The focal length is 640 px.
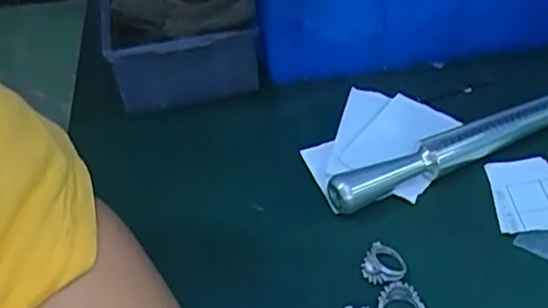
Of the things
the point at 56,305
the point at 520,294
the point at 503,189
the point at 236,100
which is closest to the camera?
the point at 56,305

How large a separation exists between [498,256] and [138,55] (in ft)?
0.835

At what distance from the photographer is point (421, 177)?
1.174 feet

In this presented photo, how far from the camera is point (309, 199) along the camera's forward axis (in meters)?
0.359

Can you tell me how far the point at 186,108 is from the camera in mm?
439

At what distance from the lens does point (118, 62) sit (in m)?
0.428

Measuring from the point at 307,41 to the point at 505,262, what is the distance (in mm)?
187

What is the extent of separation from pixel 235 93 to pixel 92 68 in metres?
0.095

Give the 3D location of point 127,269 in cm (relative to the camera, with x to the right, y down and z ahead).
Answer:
(-5.9, 4.7, 26.4)

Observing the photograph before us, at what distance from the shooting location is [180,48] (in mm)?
411

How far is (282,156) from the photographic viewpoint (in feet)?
1.263

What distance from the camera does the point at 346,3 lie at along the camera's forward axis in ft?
1.346

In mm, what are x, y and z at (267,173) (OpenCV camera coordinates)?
(-4, 11, 382)

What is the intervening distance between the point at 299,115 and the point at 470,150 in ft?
0.358

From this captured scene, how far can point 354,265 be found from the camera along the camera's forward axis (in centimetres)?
32.5

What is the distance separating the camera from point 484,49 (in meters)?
0.425

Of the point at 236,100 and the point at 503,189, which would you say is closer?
the point at 503,189

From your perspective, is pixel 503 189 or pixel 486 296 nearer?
pixel 486 296

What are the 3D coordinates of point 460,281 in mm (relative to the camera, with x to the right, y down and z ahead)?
(93, 64, 316)

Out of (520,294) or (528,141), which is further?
(528,141)

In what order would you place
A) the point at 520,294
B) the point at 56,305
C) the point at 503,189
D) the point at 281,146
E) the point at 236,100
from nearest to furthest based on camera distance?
the point at 56,305 < the point at 520,294 < the point at 503,189 < the point at 281,146 < the point at 236,100

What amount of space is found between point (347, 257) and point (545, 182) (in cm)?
12.2

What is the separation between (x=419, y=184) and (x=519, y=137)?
72 millimetres
